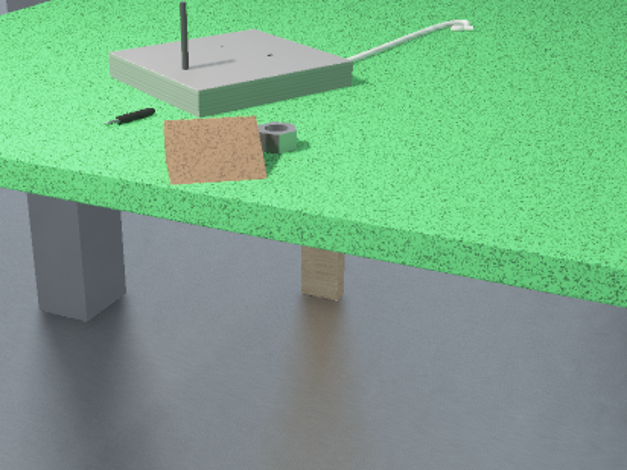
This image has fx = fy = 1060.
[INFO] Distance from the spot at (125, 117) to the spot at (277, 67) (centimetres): 16.9
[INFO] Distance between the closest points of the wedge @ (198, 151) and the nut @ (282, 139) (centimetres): 0.6
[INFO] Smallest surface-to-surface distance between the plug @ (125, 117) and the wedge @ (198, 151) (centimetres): 10.0
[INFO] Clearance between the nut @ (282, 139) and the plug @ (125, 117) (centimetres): 12.5
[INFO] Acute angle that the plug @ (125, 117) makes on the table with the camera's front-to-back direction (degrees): 42
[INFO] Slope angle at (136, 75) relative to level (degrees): 89
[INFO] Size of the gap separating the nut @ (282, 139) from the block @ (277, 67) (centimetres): 9.2
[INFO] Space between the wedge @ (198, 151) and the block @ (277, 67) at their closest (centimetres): 10.6
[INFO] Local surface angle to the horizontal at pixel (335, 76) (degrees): 90
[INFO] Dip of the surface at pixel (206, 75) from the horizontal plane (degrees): 0
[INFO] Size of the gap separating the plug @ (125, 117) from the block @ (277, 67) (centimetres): 2.8
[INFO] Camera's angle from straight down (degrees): 66
